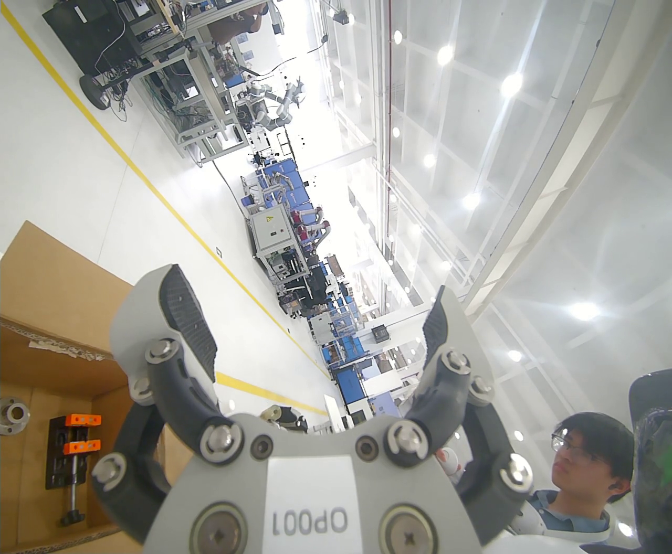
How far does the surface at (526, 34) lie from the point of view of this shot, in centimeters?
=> 292.7
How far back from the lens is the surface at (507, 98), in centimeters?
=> 347.1
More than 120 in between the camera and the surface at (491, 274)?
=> Yes
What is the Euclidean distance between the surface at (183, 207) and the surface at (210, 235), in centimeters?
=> 51.2
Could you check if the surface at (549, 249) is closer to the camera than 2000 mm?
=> No
